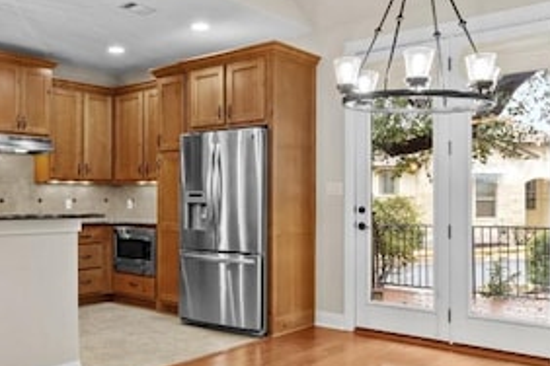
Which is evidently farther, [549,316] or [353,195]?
[353,195]

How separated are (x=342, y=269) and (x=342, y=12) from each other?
226 cm

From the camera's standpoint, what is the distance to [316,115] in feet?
18.5

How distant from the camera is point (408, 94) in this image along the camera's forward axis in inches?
109

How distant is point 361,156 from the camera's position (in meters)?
5.39

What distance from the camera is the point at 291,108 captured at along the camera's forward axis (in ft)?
17.6

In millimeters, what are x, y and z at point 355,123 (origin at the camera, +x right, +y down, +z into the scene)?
(673, -510, 5385)

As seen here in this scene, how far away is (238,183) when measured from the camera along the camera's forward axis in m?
5.22

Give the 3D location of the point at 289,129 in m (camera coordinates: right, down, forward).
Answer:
(0.10, -0.47, 5.35)

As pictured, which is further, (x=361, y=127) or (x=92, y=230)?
(x=92, y=230)

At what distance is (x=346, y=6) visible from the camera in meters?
5.36

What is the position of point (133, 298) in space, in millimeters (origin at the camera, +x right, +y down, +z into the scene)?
(-1593, 1303, 6497)

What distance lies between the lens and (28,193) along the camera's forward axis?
6.45 meters

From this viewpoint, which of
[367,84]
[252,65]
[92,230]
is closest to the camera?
[367,84]

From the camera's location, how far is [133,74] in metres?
7.32

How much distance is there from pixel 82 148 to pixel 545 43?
186 inches

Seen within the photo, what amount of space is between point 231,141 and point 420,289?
200 cm

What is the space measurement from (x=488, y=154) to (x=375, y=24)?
1455 millimetres

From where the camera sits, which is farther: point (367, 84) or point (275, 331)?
point (275, 331)

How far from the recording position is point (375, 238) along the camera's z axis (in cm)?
533

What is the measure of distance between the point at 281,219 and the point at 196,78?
5.20 feet

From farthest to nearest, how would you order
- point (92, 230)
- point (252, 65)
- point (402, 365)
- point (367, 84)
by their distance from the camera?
point (92, 230) → point (252, 65) → point (402, 365) → point (367, 84)

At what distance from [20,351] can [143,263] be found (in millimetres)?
3056
